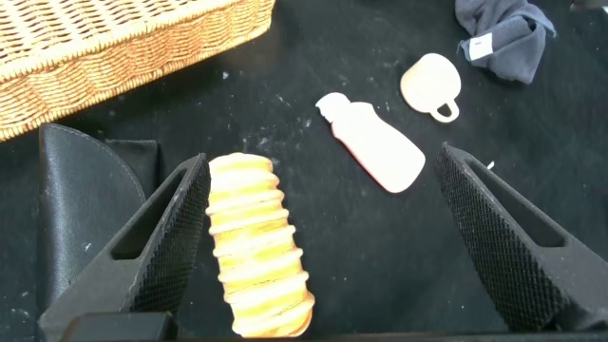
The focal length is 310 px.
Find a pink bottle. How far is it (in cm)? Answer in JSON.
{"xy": [389, 156], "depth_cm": 29.0}
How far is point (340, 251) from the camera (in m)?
0.28
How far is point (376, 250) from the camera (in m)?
0.29
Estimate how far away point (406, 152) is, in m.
0.30
